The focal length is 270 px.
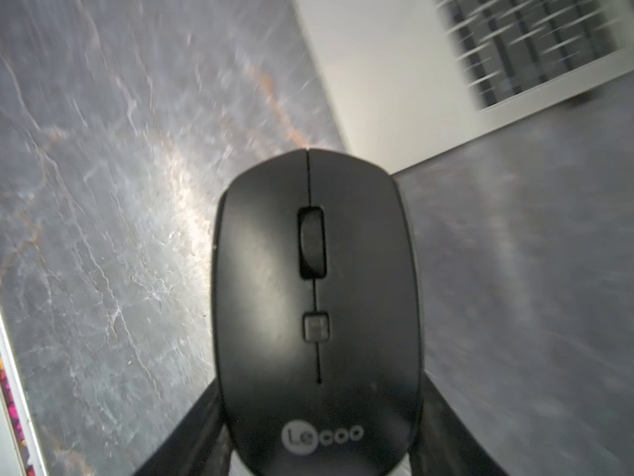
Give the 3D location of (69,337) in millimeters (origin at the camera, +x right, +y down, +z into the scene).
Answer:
(-191, 71, 207)

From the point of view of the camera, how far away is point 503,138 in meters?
0.190

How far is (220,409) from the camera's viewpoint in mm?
81

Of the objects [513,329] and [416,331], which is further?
[513,329]

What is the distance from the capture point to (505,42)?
0.614ft

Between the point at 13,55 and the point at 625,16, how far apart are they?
1.494ft

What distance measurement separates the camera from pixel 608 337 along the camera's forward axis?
0.627ft

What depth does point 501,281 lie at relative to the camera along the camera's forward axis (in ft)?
0.633

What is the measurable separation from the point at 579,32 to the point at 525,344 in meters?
0.210

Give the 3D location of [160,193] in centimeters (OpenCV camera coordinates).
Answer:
(-11.9, -3.2, 20.1)

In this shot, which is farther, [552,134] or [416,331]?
[552,134]

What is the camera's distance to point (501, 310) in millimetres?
194

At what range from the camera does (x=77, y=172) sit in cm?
20.4

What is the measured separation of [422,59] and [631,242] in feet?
0.626

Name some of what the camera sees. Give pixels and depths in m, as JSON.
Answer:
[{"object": "black mouse", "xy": [317, 268], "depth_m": 0.075}]

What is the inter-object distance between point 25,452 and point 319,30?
1.227ft

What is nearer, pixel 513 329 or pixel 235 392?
pixel 235 392

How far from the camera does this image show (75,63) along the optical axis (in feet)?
0.661
